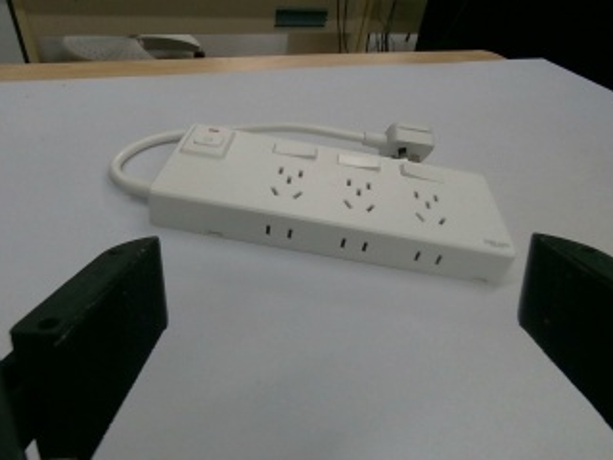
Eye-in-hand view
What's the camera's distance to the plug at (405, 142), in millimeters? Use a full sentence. The plug at (405, 142) is at a depth of 307 mm.
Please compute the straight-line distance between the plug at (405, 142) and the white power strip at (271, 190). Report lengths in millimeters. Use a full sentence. The distance separating the plug at (405, 142) and the white power strip at (271, 190) is roughly 121 mm.
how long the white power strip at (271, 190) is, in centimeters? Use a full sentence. The span of the white power strip at (271, 190) along its longest direction is 20.8 cm.
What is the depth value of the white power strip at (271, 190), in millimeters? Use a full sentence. The range from the camera to the white power strip at (271, 190) is 245 mm.
